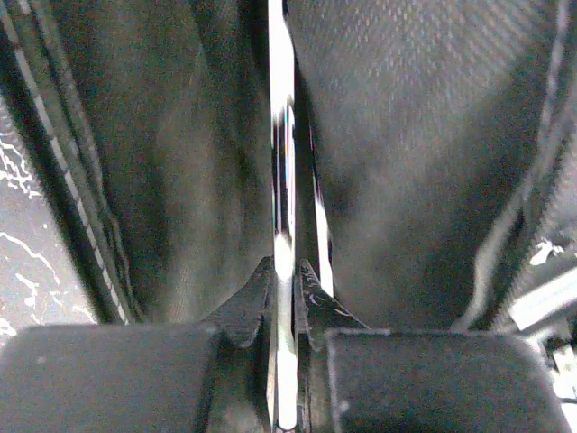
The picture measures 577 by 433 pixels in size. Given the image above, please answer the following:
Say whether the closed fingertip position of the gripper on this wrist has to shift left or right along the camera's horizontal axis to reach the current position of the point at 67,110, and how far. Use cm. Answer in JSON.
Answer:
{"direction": "left", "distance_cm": 10.5}

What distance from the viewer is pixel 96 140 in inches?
6.88

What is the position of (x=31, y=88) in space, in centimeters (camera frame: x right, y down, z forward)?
(-12.0, -6.0, 16.1)

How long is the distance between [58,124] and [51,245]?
122mm

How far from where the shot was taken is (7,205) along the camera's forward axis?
0.241 meters

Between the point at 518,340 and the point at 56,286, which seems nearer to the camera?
the point at 518,340

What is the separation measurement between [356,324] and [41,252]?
260 mm

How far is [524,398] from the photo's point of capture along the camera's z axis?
3.0cm

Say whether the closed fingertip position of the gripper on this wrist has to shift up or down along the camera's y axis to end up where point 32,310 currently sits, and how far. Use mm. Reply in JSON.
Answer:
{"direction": "down", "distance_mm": 50}

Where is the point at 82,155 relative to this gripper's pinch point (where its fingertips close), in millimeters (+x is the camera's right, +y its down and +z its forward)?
(-103, -52, 27)

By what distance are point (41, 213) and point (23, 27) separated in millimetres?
136

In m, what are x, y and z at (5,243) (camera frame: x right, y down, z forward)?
(-0.203, 0.017, 0.249)

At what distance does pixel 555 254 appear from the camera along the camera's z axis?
0.299 meters

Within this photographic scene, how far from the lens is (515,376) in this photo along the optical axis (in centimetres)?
3.1

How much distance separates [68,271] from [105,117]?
0.479 ft

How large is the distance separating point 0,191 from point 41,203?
1.05 inches

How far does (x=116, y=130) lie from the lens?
175 mm

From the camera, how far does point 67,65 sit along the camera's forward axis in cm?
15.9

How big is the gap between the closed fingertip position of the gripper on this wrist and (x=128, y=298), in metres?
0.115

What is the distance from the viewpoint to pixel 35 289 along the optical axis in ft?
0.858

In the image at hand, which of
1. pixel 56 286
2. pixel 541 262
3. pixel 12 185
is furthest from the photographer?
pixel 541 262

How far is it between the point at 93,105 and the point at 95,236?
0.234ft

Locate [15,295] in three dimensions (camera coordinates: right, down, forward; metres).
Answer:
(-0.206, 0.057, 0.261)

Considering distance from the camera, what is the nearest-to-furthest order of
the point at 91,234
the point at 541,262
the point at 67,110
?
the point at 67,110
the point at 91,234
the point at 541,262

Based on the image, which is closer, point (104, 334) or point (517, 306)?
point (104, 334)

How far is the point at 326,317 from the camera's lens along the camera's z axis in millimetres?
84

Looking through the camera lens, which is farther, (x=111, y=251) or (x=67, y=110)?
(x=111, y=251)
